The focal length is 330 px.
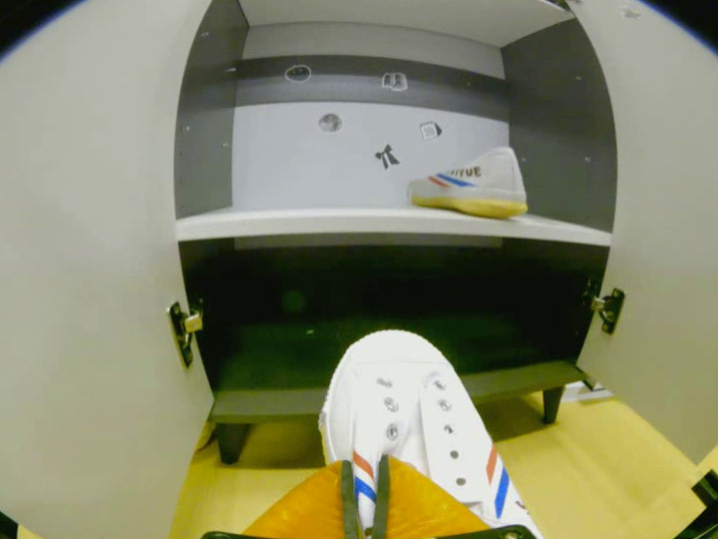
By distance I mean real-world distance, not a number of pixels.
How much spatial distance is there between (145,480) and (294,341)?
0.29 m

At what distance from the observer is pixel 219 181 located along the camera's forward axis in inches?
17.56

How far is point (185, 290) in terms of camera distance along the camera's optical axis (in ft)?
0.88

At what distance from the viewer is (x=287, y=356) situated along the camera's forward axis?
0.38 m

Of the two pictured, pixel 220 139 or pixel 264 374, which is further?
pixel 220 139

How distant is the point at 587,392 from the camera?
41.0 centimetres

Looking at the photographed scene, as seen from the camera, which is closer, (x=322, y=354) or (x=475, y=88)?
(x=322, y=354)

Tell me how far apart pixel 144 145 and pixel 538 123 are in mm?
580

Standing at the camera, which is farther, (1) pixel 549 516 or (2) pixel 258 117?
(2) pixel 258 117

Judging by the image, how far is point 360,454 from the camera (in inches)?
4.75

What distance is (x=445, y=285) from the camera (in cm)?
57.5

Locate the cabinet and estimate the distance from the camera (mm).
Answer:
(392, 224), 266 mm

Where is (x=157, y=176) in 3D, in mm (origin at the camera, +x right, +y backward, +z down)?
(-158, -207, -89)

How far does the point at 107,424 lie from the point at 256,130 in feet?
1.72

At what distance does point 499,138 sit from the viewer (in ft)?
1.80

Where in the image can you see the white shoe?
(403, 410)

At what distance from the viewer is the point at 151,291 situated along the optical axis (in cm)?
20.2

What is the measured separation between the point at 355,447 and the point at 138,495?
16.6 centimetres

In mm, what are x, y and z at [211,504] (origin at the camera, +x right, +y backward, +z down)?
(-174, -241, 299)
